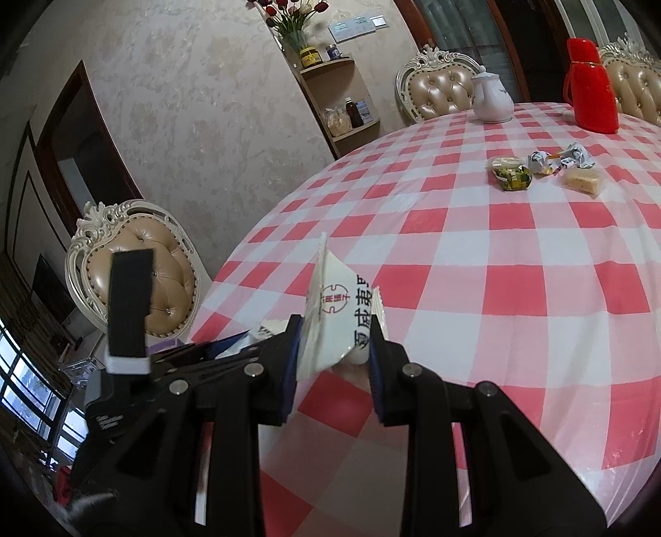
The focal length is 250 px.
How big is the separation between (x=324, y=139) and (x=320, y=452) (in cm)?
107.1

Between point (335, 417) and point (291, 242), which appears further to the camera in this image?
point (291, 242)

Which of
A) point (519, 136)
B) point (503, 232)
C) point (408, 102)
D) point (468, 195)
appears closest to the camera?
point (503, 232)

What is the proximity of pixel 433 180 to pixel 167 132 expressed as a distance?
1.199m

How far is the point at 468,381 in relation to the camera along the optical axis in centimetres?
13.2

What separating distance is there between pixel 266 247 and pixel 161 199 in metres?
1.072

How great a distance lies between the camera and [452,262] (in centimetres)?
22.3

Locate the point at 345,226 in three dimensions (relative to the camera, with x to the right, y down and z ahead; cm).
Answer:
(1.8, -4.6, 37.3)

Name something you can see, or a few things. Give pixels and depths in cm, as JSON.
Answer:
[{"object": "white snack packet", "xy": [337, 318], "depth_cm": 11.2}]

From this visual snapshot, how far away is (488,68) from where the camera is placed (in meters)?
1.107

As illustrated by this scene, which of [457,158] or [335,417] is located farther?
[457,158]

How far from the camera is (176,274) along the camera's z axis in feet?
2.415

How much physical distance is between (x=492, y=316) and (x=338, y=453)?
14.5cm

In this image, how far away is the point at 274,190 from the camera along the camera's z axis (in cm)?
111.9

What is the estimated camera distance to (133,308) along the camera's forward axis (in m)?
0.105

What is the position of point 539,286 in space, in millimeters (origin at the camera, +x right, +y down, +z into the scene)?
(165, 23, 154)

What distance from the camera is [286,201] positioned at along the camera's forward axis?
0.626m

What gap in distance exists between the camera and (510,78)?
3.648 feet
